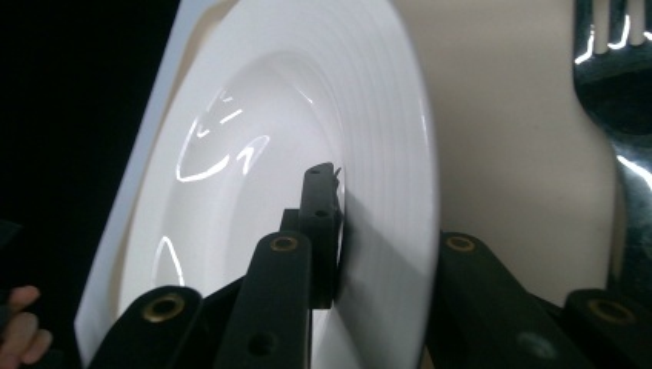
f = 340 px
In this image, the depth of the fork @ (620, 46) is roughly 79 millimetres.
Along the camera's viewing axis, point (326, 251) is 77 millimetres out.
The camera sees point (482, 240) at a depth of 93 millimetres.
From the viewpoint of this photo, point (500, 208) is 91 millimetres away.
